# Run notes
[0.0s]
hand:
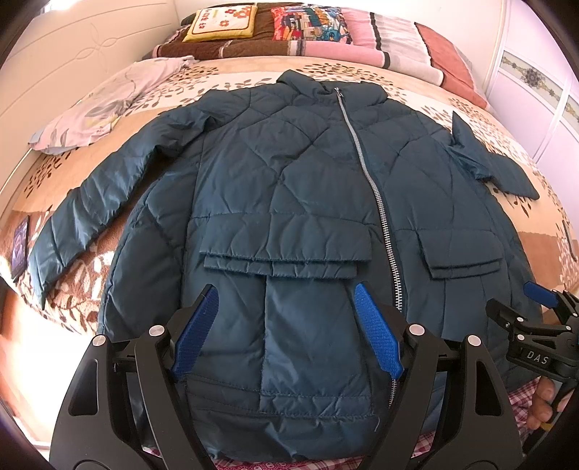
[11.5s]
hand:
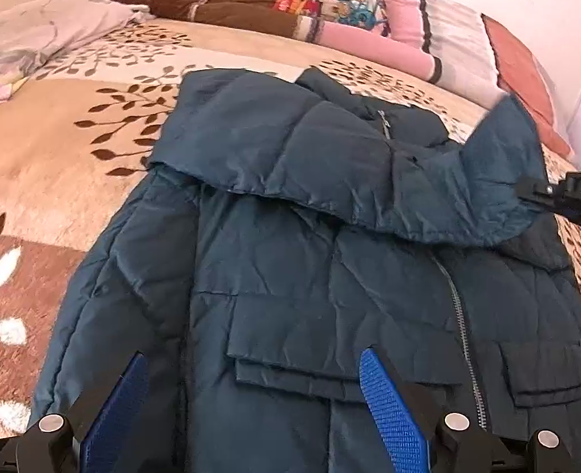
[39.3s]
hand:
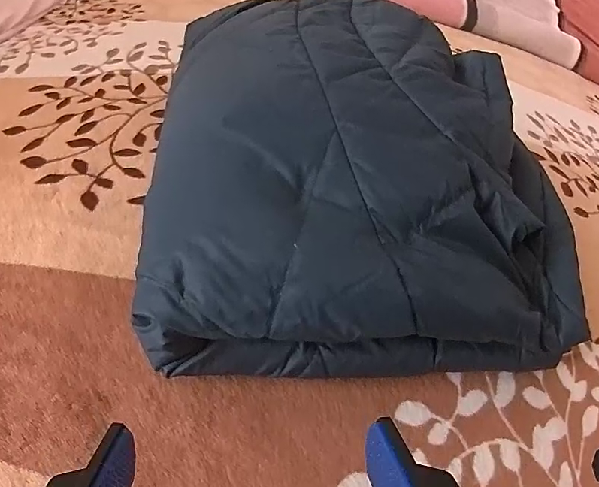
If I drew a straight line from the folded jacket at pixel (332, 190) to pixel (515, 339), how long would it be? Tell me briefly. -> roughly 136 millimetres
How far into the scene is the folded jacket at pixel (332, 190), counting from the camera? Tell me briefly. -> Maybe 239 millimetres.
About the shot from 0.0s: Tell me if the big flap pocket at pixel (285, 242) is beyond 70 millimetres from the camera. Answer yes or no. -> yes
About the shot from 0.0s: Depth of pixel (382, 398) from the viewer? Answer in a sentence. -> It's about 120 millimetres away.
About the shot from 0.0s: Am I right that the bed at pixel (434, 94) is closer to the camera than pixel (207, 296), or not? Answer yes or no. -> no
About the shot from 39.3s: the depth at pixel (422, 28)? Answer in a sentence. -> It's 327 millimetres away.
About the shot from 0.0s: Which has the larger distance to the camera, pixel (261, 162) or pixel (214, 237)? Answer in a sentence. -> Pixel (261, 162) is deeper.
